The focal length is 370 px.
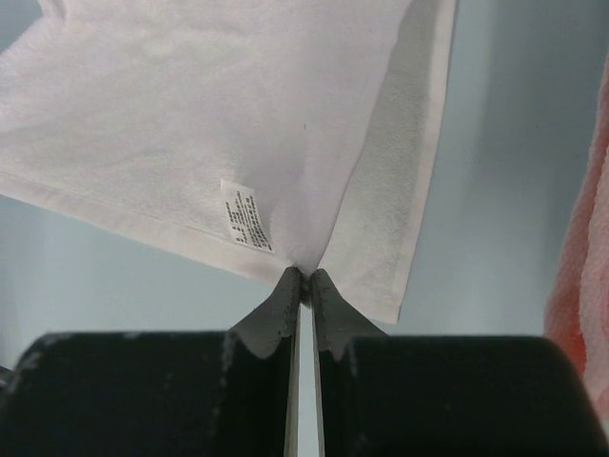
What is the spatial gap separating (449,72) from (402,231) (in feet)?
0.352

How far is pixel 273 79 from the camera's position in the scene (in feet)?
0.890

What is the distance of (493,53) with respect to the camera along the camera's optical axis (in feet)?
0.736

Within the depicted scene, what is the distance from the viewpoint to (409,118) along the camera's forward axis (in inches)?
9.70

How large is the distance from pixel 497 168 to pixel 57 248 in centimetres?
43.7

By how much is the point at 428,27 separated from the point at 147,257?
0.306 meters

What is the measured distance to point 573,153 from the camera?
0.216 meters

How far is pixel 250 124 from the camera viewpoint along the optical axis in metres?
0.276

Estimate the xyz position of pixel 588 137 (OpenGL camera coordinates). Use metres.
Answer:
(0.160, 0.051, -0.213)

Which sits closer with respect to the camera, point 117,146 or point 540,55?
point 540,55

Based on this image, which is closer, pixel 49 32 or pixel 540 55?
pixel 540 55

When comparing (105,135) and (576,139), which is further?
(105,135)

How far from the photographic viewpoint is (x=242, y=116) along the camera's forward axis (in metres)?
0.280

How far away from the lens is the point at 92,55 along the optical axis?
326 millimetres

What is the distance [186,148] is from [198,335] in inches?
11.33

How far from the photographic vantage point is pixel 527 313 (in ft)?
0.790

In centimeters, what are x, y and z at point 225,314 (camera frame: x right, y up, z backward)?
(-7.7, -7.9, -33.2)

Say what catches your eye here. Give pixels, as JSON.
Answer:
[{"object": "small printed label", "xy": [245, 215]}]
